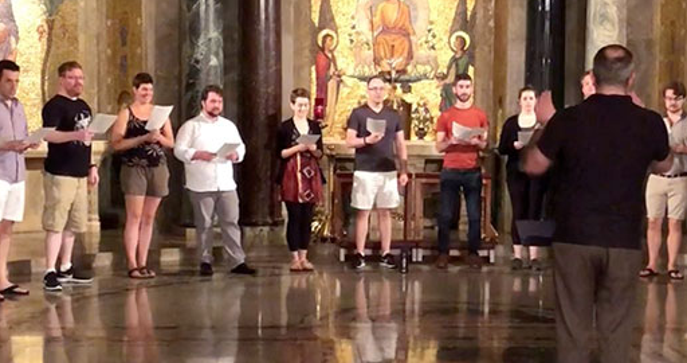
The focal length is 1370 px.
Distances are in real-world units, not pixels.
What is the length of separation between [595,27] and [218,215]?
5.72m

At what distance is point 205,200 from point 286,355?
11.4ft

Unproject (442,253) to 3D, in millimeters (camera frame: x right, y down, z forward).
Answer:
(849, 617, 11758)

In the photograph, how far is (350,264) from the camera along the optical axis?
38.8 ft

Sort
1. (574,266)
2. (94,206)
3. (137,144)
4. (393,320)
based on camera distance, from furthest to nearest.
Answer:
1. (94,206)
2. (137,144)
3. (393,320)
4. (574,266)

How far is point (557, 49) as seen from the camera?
1528cm

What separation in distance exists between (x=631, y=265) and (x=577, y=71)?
10.1 metres

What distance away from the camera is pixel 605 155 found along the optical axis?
5667 mm

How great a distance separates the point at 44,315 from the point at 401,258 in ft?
11.6

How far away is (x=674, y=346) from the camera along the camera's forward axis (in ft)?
26.4

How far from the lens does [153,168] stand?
10734 mm

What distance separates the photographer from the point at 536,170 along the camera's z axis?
5770 mm

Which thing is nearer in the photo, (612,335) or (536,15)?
(612,335)

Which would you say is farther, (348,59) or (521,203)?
(348,59)

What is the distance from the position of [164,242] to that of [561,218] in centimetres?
839

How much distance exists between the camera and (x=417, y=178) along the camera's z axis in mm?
12606

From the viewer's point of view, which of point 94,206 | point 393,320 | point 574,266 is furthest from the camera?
point 94,206

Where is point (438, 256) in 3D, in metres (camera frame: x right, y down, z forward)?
(0.83, 0.65, 11.95)

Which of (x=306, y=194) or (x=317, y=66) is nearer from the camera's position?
(x=306, y=194)

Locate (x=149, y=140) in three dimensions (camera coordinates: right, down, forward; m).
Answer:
(-1.49, -0.32, 10.59)

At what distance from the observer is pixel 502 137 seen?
11289 mm

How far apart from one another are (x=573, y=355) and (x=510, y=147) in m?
5.46

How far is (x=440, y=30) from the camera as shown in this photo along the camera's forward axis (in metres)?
16.5
